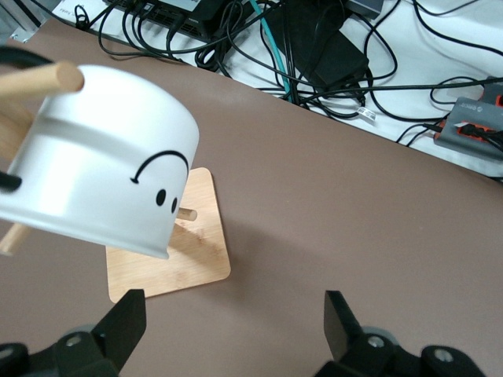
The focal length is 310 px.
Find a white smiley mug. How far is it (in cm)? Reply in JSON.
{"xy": [102, 164], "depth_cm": 14.0}
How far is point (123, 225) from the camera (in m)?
0.143
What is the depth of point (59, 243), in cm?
42.7
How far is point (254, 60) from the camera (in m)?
0.472
